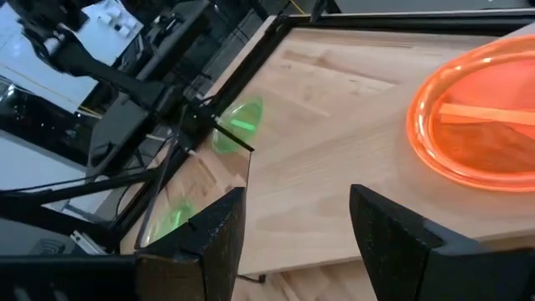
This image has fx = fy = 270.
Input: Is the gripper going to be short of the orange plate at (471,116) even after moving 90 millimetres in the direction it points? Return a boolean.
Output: true
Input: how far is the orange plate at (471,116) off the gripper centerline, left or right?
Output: 180 millimetres right
